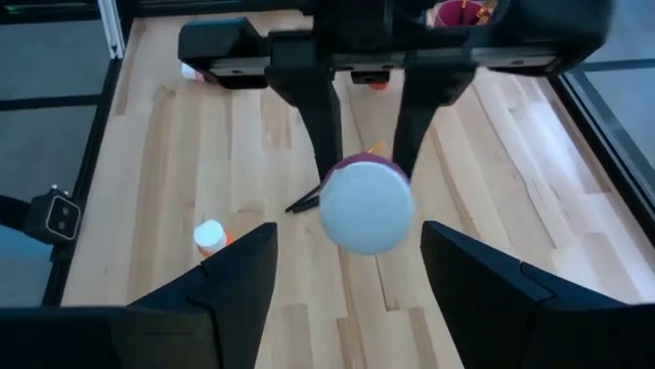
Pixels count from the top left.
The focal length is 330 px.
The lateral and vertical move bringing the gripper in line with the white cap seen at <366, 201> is 1 millimetre right and 17 millimetres up.
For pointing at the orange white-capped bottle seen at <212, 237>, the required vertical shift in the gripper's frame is down.
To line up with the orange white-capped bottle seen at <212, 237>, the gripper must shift left.
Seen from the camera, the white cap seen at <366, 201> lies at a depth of 96 millimetres.
